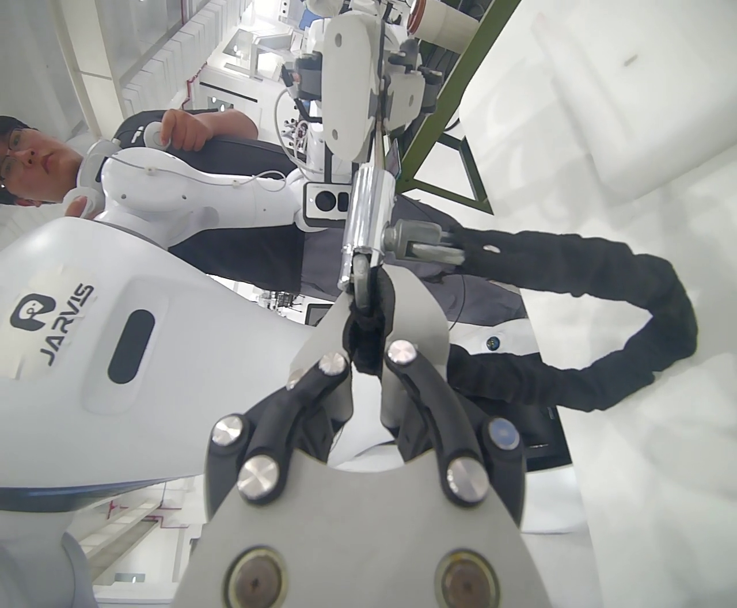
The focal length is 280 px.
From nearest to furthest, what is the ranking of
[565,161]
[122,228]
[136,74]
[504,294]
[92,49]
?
[565,161], [122,228], [504,294], [92,49], [136,74]

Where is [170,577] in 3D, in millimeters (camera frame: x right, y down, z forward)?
(-2705, 3886, 3333)

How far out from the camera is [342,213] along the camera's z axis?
9.57 inches

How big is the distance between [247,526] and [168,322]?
11.46 inches

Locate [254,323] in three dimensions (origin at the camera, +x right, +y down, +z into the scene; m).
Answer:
(-0.149, 0.040, 0.359)

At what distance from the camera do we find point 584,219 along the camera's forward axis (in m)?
0.269

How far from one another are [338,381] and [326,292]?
2.362ft

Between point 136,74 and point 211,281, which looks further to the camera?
point 136,74

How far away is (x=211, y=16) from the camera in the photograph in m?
4.642

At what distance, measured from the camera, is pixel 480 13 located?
0.575 metres

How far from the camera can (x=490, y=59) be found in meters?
0.440

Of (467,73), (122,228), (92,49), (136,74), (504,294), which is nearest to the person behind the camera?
(122,228)

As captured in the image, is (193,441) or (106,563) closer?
(193,441)

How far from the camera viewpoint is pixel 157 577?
3279mm

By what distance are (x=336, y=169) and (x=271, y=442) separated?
0.754ft

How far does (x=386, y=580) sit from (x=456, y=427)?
0.108 ft

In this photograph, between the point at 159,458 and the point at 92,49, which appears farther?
the point at 92,49

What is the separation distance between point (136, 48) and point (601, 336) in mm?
6501

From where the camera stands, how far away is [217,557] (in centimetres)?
4.7

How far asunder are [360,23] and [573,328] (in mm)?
296

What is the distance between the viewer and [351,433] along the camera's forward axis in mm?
392

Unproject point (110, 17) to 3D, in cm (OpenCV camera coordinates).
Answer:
(-345.0, -368.4, 312.6)

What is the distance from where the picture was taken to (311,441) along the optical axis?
7.4 centimetres
